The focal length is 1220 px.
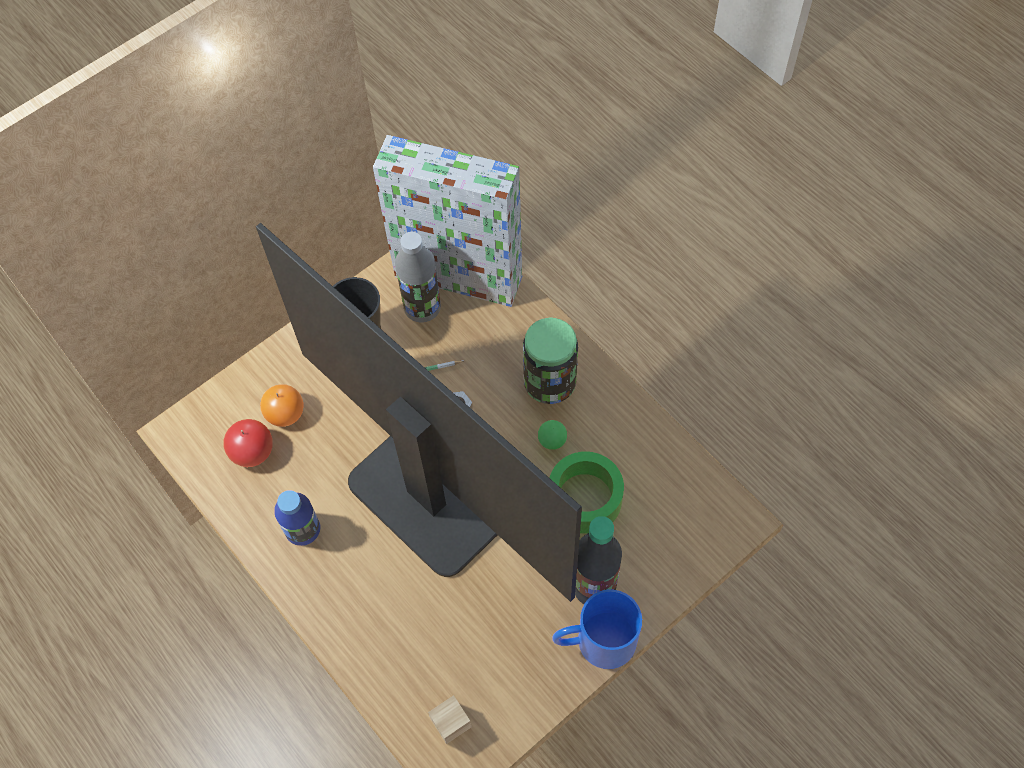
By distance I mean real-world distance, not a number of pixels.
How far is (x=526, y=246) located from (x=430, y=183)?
4.312 ft

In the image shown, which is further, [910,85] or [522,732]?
[910,85]

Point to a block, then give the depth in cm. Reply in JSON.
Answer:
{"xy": [450, 719], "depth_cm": 157.2}

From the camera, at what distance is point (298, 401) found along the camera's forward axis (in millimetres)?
1779

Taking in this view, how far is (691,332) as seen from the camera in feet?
9.35

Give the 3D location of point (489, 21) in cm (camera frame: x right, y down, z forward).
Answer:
(-6.1, -97.8, 329.7)

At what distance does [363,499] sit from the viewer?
68.65 inches

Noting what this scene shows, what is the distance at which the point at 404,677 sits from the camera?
1637mm

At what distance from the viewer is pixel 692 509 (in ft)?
5.70

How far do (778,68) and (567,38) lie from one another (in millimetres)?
562

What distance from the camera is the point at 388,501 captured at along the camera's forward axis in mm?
1741

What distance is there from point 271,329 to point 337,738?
829 millimetres

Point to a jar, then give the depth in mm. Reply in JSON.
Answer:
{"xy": [550, 360], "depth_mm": 1701}

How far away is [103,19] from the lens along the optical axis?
10.927 feet

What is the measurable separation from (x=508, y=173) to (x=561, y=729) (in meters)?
1.26

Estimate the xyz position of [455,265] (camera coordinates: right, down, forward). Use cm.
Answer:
(-8.5, -17.8, 183.4)

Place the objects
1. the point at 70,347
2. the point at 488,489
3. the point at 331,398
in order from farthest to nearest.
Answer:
the point at 70,347, the point at 331,398, the point at 488,489

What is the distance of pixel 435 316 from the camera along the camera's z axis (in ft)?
6.19

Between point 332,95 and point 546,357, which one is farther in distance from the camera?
point 332,95
